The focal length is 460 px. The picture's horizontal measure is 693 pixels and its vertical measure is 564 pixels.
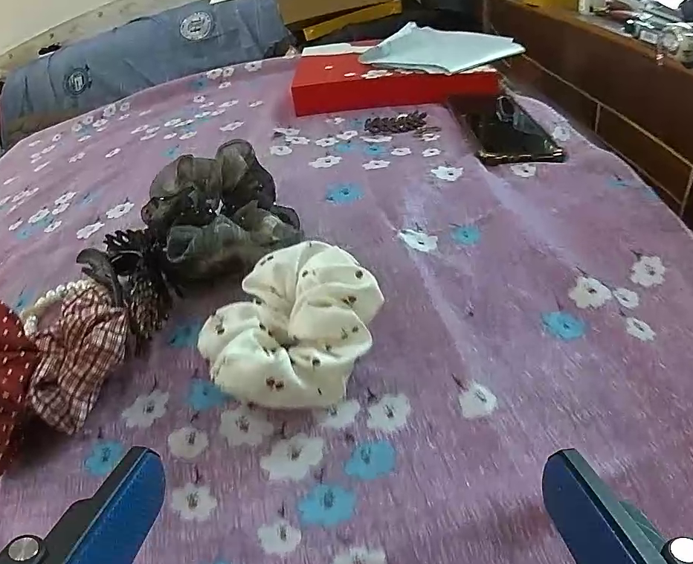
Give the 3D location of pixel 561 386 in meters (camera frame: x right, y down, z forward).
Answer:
(0.100, 0.048, 0.193)

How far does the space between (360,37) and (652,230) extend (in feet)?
3.837

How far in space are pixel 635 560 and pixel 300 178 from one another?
35.5 centimetres

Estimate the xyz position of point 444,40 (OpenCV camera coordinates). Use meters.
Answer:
(0.132, -0.335, 0.557)

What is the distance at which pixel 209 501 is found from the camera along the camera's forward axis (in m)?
0.171

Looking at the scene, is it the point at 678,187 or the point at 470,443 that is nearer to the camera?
the point at 470,443

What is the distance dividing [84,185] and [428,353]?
1.427 ft

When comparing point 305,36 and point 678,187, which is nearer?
point 678,187

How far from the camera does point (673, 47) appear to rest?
1.032ft

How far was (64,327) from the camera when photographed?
20.6 cm

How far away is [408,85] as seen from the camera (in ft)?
1.546

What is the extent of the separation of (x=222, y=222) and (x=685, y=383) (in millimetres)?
264

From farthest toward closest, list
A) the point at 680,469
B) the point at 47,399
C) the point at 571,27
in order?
the point at 571,27 → the point at 47,399 → the point at 680,469

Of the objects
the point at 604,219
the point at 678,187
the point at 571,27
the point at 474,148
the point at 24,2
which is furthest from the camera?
the point at 24,2

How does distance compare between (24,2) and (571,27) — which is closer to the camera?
(571,27)

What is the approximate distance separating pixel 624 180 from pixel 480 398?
24.6cm

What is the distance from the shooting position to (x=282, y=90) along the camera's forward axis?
0.588 m

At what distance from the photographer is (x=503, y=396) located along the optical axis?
0.194 metres

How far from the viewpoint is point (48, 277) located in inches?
12.53

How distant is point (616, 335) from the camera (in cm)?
21.0

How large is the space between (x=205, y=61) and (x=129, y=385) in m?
1.621

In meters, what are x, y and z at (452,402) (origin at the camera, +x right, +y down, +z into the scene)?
(0.047, 0.053, 0.196)

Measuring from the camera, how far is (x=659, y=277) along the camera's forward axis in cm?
23.5
